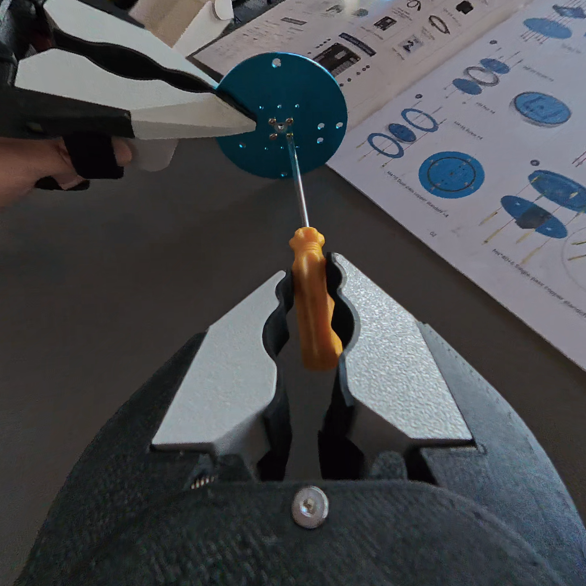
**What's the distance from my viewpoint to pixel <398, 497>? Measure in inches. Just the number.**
2.0

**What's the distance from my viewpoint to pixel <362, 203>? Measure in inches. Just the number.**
7.8

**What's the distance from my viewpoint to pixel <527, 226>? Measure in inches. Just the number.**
6.5

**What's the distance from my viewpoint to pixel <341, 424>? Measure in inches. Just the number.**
5.8

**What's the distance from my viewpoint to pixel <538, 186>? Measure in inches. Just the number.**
6.9

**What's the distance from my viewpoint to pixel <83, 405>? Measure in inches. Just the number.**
7.3

